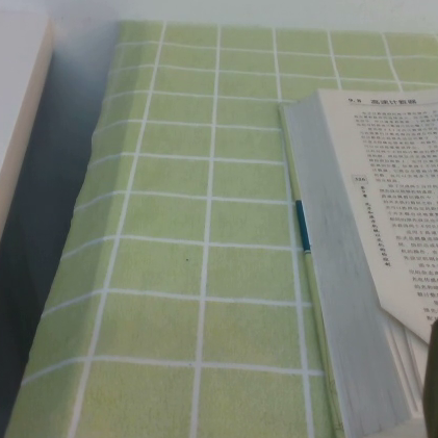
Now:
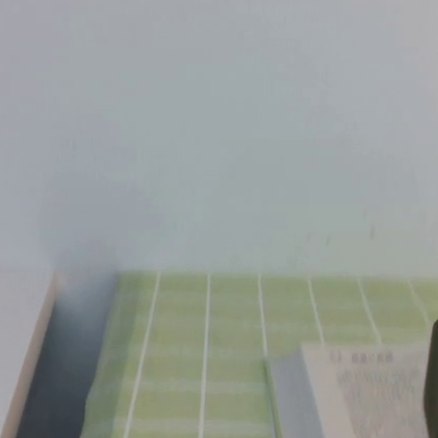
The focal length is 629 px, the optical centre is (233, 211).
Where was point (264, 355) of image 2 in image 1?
[278, 101]
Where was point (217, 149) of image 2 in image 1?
out of view
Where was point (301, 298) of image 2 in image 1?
[318, 49]
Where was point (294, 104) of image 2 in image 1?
out of view
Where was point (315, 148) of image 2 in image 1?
out of view
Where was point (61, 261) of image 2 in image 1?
[57, 6]
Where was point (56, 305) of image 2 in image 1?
[56, 57]
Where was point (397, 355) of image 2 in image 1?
[421, 99]
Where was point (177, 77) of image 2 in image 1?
out of view
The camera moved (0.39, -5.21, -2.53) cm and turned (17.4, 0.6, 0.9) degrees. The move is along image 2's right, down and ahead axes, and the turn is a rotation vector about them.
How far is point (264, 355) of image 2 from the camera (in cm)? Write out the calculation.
Same point in image 1: (278, 101)
Lens distortion: small
Corrected for the turn = (278, 101) rotated by (-17.4, -0.6, -0.9) degrees = (271, 293)
Shift in y = 293 - 355 = -62 px
Pixels from centre = 293 - 211 = 82 px
Depth = (focal length * move down - pixels from centre * move ahead) / shift = (629 * (-5.21) - 82 * (-2.53)) / (-62) = (-3277.09 - (-207.46)) / (-62) = -3069.63 / (-62) = 49.5 cm
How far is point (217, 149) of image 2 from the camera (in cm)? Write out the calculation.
Same point in image 1: out of view, so can't triangulate
Depth by eye: about 57.2 cm
